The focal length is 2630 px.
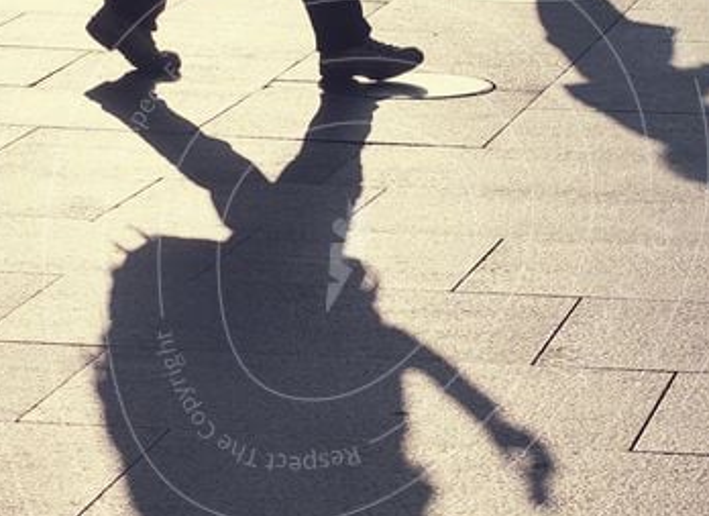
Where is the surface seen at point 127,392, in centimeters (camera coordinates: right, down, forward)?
(-53, 31, 615)

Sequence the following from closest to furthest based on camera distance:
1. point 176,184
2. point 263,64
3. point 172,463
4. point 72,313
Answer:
point 172,463, point 72,313, point 176,184, point 263,64

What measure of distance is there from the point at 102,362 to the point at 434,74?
3.40 m

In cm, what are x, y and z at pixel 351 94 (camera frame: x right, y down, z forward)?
(-1, -57, 921)

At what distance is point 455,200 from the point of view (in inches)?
307

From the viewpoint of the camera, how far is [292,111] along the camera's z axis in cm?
898

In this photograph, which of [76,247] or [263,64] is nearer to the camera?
[76,247]

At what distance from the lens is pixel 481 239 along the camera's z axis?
24.2 ft

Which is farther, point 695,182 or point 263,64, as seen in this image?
point 263,64

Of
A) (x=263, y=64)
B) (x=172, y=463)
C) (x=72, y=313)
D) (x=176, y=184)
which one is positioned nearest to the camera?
(x=172, y=463)

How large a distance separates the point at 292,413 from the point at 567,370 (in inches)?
27.3

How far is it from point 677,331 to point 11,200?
7.53 feet

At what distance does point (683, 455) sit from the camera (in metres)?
5.64

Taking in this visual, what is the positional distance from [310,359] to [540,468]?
3.06 ft

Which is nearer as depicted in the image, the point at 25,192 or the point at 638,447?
the point at 638,447

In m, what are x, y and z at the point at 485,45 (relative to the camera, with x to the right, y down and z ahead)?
(0.50, -0.80, 9.97)

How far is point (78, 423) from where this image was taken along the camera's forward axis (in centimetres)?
595

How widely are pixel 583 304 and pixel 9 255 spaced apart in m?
1.64

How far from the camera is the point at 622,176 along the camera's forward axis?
806 cm

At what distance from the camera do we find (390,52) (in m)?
9.41

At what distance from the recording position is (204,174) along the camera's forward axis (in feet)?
26.8

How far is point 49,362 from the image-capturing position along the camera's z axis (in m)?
6.38

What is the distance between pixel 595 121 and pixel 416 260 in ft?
5.80
